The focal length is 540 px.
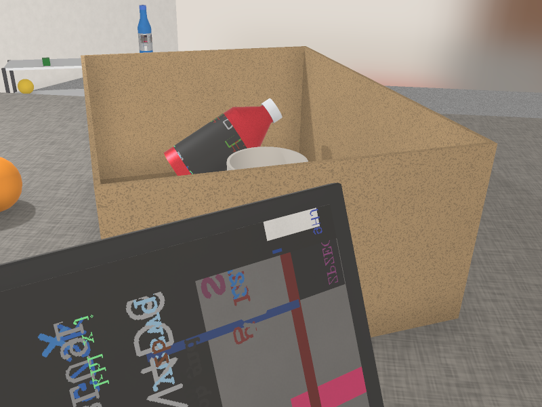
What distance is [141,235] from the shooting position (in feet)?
0.709

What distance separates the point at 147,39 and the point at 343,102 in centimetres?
197.4

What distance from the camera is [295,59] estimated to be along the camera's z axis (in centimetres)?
75.6

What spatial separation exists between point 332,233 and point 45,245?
433mm

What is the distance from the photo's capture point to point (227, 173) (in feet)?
1.169

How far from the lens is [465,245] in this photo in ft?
1.501

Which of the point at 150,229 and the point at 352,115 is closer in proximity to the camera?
the point at 150,229

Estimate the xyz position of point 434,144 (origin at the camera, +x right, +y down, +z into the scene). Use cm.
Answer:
(14.8, -5.4, 49.1)

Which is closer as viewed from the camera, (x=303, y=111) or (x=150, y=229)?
(x=150, y=229)

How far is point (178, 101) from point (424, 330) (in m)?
0.439

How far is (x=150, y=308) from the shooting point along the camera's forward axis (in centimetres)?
21.7

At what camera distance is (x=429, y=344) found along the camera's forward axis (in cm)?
46.4

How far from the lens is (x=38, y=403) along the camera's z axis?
0.644 ft

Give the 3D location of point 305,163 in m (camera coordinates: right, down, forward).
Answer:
(0.024, -0.027, 0.374)

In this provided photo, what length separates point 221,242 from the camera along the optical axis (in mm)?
232

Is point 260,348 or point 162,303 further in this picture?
point 260,348

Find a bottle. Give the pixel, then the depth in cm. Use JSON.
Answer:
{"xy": [222, 139], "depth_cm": 67.1}

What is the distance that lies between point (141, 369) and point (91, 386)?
0.065 ft
